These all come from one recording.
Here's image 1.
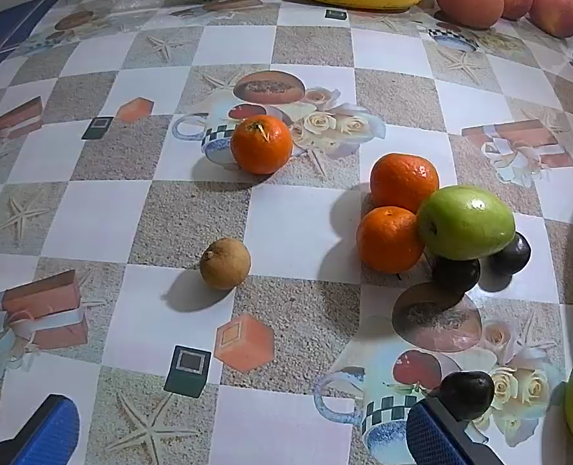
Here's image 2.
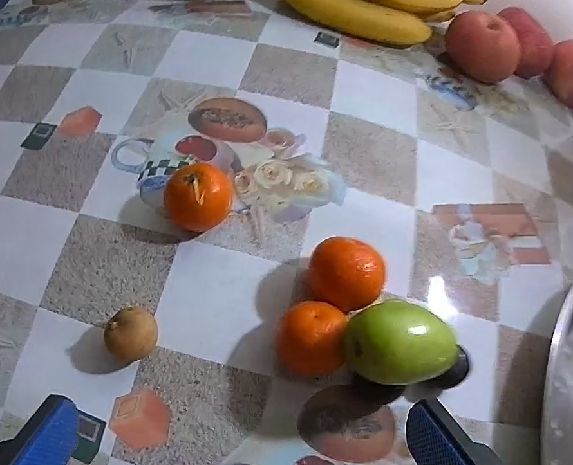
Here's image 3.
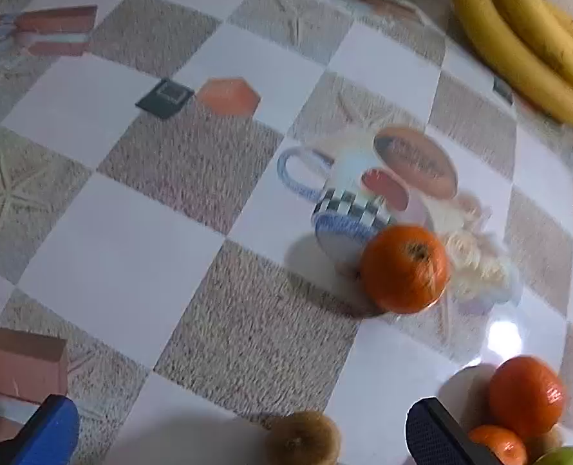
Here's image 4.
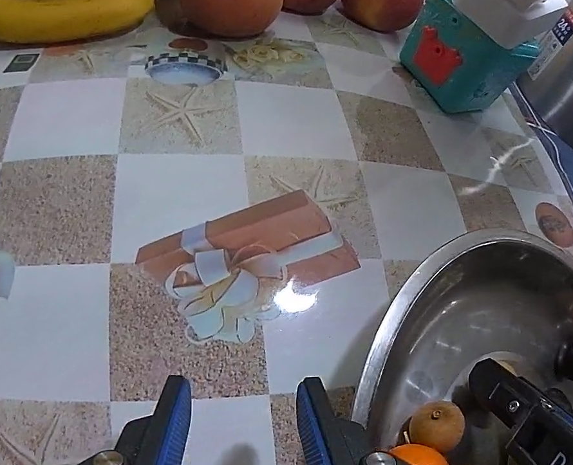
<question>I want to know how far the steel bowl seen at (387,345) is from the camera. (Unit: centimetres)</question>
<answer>14.4 cm</answer>
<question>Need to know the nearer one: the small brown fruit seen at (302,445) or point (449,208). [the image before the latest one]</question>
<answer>The small brown fruit seen at (302,445)</answer>
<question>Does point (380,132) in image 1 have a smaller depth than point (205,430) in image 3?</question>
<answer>Nope</answer>
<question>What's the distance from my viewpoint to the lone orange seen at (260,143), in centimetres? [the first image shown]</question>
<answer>22.2 cm</answer>
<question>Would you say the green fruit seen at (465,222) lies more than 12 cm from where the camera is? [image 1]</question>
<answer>Yep</answer>
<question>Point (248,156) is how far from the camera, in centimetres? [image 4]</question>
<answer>20.9 cm</answer>
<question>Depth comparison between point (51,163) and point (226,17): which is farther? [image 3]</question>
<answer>Point (226,17)</answer>
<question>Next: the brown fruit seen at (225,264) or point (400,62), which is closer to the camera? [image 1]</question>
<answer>The brown fruit seen at (225,264)</answer>
